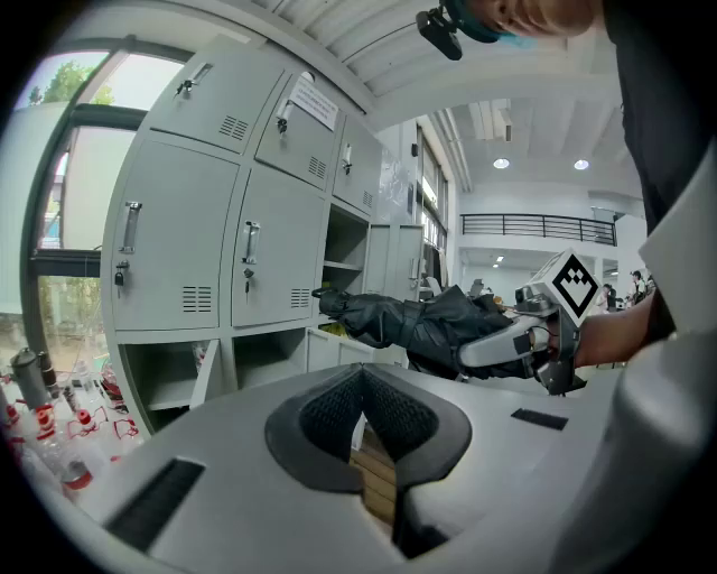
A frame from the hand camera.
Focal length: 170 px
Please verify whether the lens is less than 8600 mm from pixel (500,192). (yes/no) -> Yes.
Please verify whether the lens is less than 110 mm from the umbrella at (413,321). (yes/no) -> No.
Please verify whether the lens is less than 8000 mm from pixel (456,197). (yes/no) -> Yes.
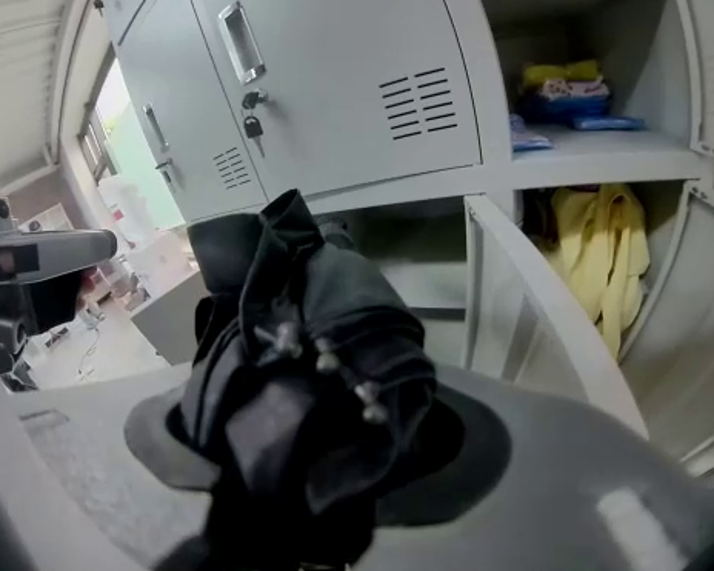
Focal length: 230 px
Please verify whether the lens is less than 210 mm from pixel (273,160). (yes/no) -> No.
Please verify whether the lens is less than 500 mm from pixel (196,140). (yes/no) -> Yes.
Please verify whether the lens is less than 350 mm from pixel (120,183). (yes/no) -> No.
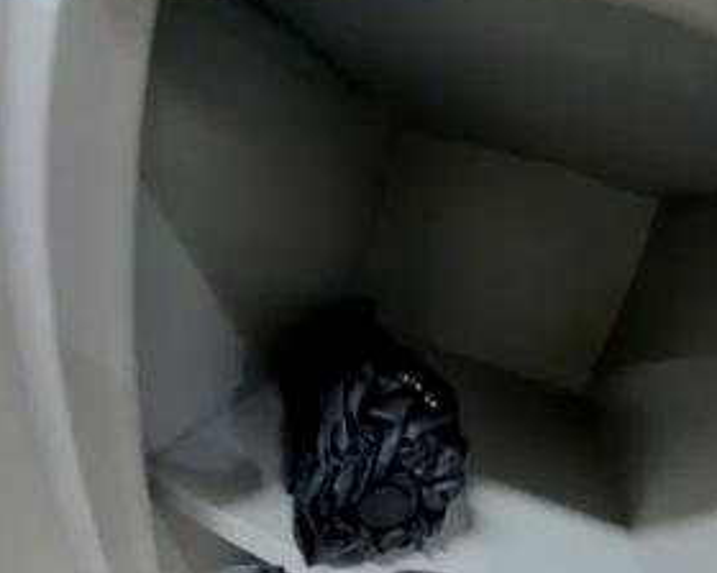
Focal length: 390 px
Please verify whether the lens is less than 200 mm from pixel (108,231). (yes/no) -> Yes.
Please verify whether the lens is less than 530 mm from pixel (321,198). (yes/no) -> Yes.
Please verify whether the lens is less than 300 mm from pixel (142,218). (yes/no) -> Yes.
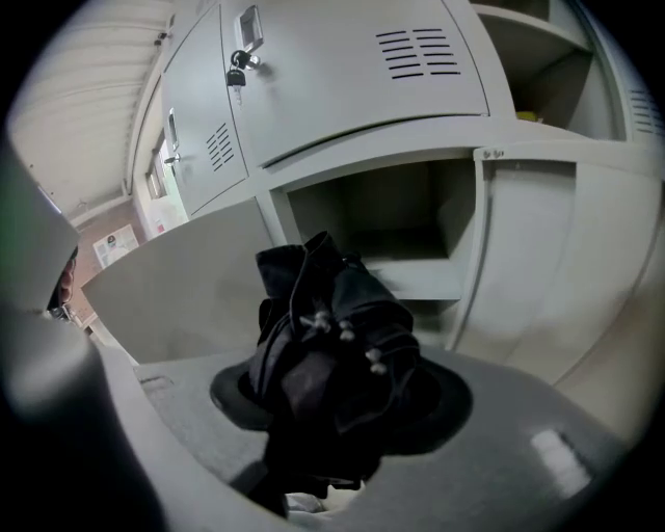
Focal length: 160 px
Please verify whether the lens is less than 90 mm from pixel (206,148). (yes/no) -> No.
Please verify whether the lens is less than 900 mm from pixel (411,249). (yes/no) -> Yes.
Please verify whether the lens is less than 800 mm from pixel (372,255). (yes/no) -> Yes.
